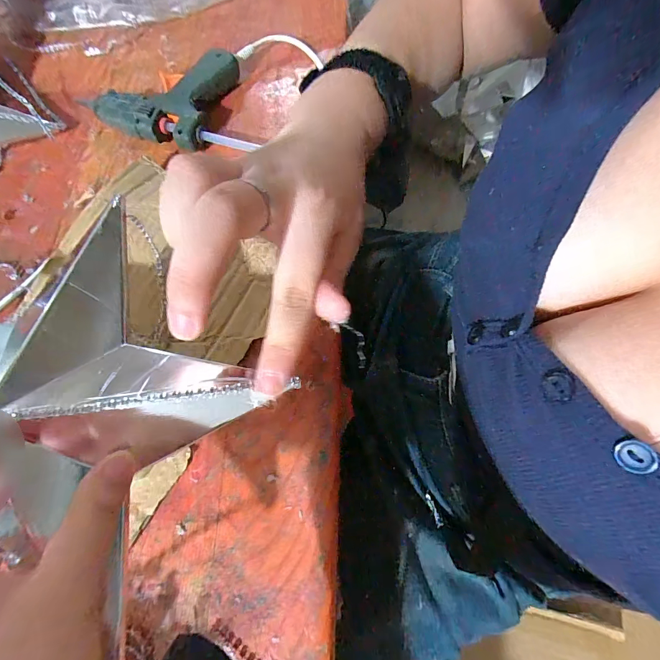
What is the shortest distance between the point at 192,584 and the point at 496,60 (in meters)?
0.43

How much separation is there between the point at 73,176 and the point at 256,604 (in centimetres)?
39.3

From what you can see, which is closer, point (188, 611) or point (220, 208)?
point (220, 208)

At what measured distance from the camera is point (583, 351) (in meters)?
0.15

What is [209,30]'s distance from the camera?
39.2 cm

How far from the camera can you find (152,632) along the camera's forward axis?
0.719 ft

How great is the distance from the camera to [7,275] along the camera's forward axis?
29.6cm

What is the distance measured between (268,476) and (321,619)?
0.09 metres

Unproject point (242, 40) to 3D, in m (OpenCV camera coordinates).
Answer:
(-0.101, -0.331, 0.396)

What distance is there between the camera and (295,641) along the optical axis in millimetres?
216

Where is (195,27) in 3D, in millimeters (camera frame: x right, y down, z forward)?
(-151, -339, 386)

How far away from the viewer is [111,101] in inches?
12.35

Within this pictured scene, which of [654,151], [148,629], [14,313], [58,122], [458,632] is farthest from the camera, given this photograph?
[58,122]

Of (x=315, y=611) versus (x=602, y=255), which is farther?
(x=315, y=611)

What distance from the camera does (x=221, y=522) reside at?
239mm

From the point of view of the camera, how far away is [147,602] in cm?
22.5

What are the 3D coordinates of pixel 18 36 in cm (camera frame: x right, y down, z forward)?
(-33.5, -31.5, 36.7)

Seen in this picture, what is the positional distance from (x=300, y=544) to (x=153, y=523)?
0.334 feet

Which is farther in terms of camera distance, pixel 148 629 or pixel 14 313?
pixel 14 313

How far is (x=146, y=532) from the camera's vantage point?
23.8cm

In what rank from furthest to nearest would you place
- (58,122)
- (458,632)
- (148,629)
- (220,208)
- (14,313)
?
1. (58,122)
2. (458,632)
3. (14,313)
4. (148,629)
5. (220,208)

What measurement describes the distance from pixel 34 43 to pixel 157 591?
21.64 inches

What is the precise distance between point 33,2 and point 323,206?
46.9 centimetres
